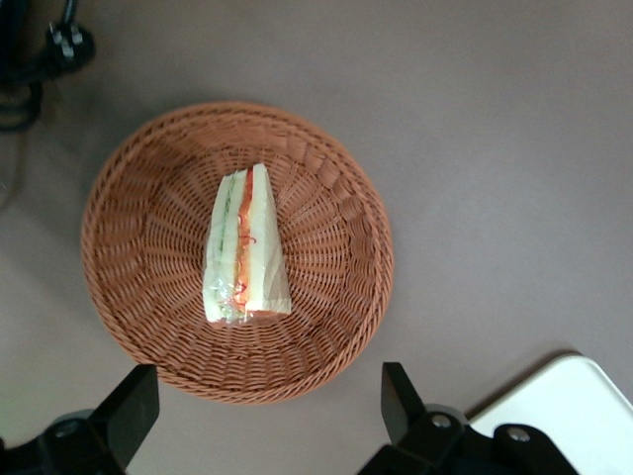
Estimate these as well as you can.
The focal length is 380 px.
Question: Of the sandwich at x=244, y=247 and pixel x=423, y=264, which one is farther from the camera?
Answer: pixel x=423, y=264

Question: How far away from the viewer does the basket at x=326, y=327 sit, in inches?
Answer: 16.0 in

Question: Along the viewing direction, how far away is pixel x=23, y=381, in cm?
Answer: 45.8 cm

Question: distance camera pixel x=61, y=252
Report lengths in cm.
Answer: 41.9 cm

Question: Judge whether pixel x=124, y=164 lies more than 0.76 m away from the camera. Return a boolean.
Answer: false

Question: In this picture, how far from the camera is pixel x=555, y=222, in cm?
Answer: 39.5 cm

